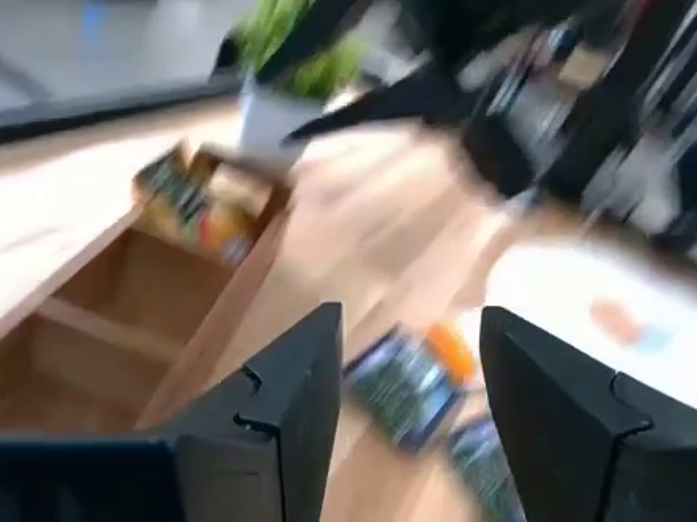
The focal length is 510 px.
[request] Planning a pinch grasp: is the dark sachet located at (398,382) narrower than the 90 millimeters finger gap?
(A) Yes (B) No
[reply] (A) Yes
[request] Which of the potted plant and the dark sachet located at (398,382) is at the greater distance from the camera?
(A) the dark sachet (B) the potted plant
[reply] (B) the potted plant
